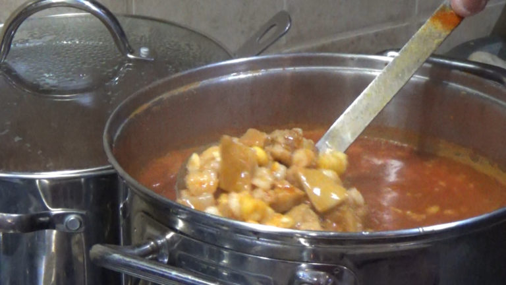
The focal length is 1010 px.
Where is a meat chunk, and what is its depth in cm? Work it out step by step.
Position in the image: (304, 218)
Edges: (291, 209), (321, 229)
Span in pixels = √((321 − 291)² + (229 − 209)²) = 36 px
Actual span ≈ 2.6 cm
Distance = focal length × actual span / span in pixels = 1010 × 2.6 / 36 = 72.9 cm
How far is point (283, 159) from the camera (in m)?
0.803
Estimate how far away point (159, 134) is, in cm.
86.9
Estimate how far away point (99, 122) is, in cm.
83.4
